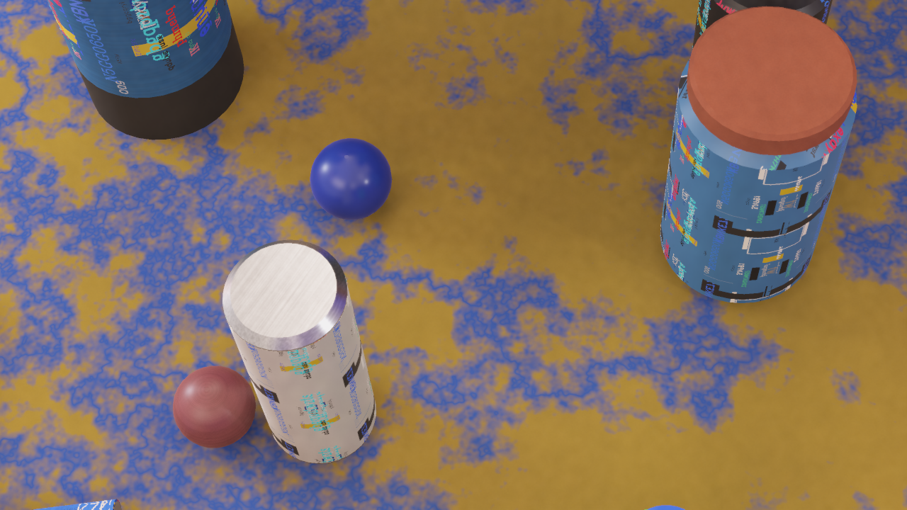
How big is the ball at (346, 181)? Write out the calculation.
Physical size ≈ 4.1 cm
Edge pixels: (319, 203), (383, 154)
Apparent size = √((383 − 319)² + (203 − 154)²) = 81 px
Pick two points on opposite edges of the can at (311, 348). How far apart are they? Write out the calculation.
Physical size ≈ 5.1 cm
Edge pixels: (248, 373), (357, 330)
Apparent size = √((357 − 248)² + (373 − 330)²) = 117 px
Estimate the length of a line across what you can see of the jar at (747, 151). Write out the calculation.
Physical size ≈ 7.7 cm
Edge pixels: (673, 129), (835, 179)
Apparent size = √((835 − 673)² + (179 − 129)²) = 170 px
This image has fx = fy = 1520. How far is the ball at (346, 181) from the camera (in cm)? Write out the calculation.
Distance = focal length × physical size / apparent size = 1520 × 4.1 / 81 = 76.9 cm
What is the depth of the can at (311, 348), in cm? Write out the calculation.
Distance = focal length × physical size / apparent size = 1520 × 5.1 / 117 = 66.3 cm
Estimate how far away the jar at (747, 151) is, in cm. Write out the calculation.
Distance = focal length × physical size / apparent size = 1520 × 7.7 / 170 = 68.8 cm
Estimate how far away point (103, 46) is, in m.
0.772
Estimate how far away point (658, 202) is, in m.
0.807
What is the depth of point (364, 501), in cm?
73.3
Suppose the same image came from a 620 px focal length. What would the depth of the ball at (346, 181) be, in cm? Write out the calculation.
Distance = focal length × physical size / apparent size = 620 × 4.1 / 81 = 31.4 cm
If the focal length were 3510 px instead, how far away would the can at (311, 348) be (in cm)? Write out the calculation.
Distance = focal length × physical size / apparent size = 3510 × 5.1 / 117 = 153.0 cm
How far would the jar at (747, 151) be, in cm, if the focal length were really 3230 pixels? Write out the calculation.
Distance = focal length × physical size / apparent size = 3230 × 7.7 / 170 = 146.3 cm
